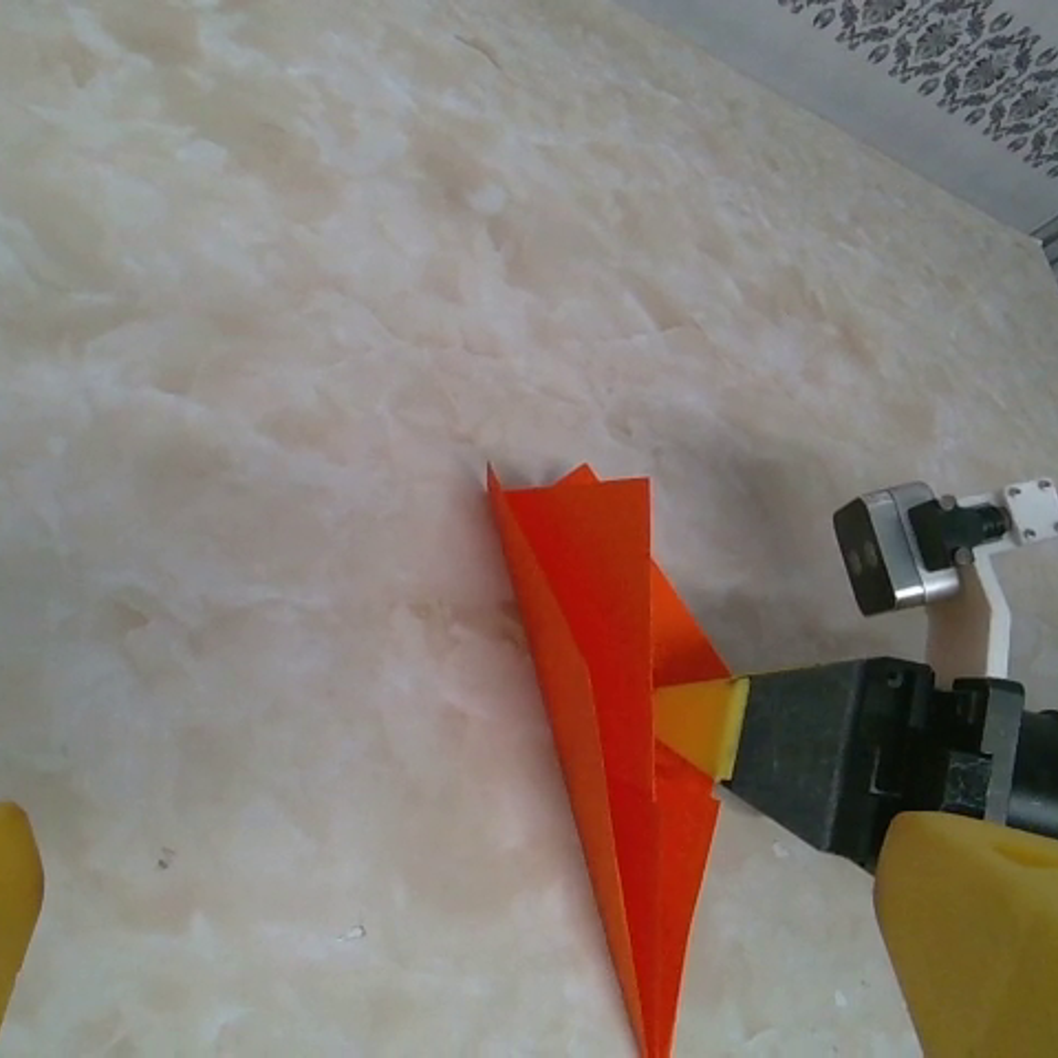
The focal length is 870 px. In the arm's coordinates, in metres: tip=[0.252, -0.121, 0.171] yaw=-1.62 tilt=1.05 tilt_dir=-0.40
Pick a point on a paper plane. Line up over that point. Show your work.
Paper plane: pixel (589, 640)
Where the gripper would land: (125, 933)
Error right in the image: about 0.126 m
Error up in the image: about 0.092 m
Image right, in the arm's axes = (cos(yaw), sin(yaw)) = (cos(-1.62), sin(-1.62)) = (-0.049, -0.999)
Image up, in the arm's axes = (-sin(yaw), cos(yaw)) = (0.999, -0.049)
Move = error right * image right + error up * image up = 0.126 * (-0.049, -0.999) + 0.092 * (0.999, -0.049) = (0.086, -0.130) m
New position = tip + move = (0.252, -0.121) + (0.086, -0.130) = (0.338, -0.251) m
Length of the move = sqrt(0.086^2 + (-0.130)^2) = 0.156 m
Lined up already (within 0.02 m)? 0.156 >= 0.02, so no
